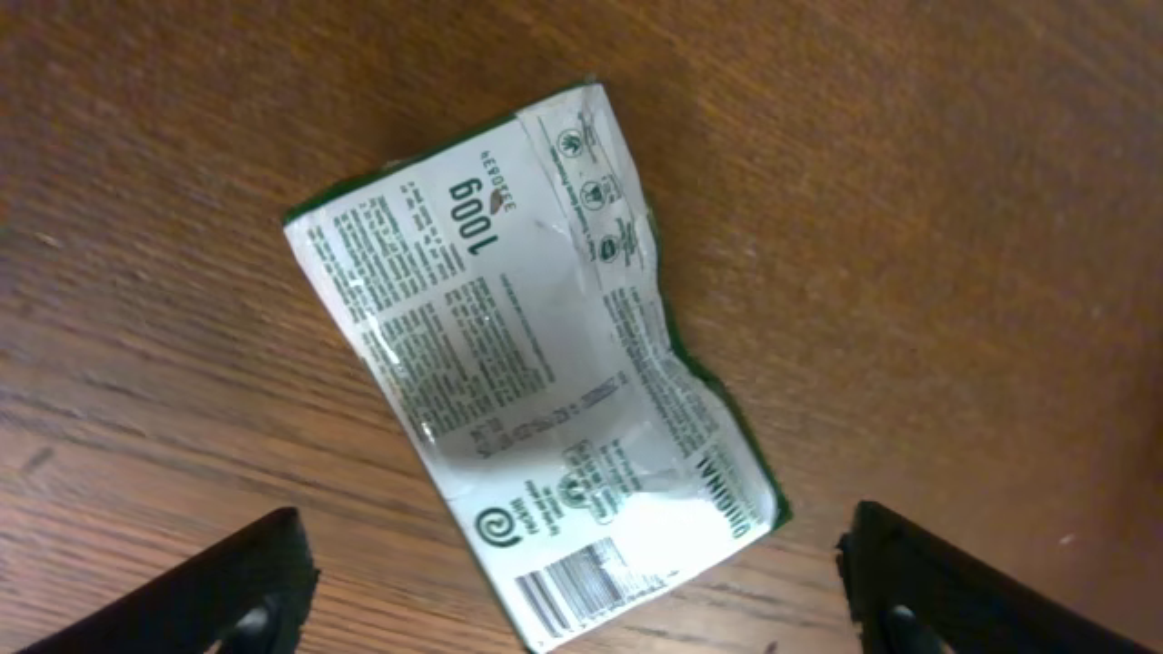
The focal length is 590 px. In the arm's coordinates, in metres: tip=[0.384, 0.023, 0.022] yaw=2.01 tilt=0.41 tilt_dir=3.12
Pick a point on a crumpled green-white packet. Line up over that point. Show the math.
Crumpled green-white packet: pixel (527, 364)
Where the gripper would land: (575, 530)
Offset right in the picture ≈ -0.008 m
Offset up in the picture ≈ 0.028 m
Picture right, in the arm's axes = (cos(yaw), sin(yaw)) = (cos(2.01), sin(2.01)) = (-0.425, 0.905)
Picture up, in the arm's axes = (-sin(yaw), cos(yaw)) = (-0.905, -0.425)
Move = offset right × picture right + offset up × picture up = -0.008 × (-0.425, 0.905) + 0.028 × (-0.905, -0.425) = (-0.022, -0.019) m
New position = tip + move = (0.384, 0.023) + (-0.022, -0.019) = (0.362, 0.004) m
Distance to move = √((-0.022)² + (-0.019)²) = 0.029 m
Lined up before the move (within 0.02 m)? 0.029 ≥ 0.02, so no
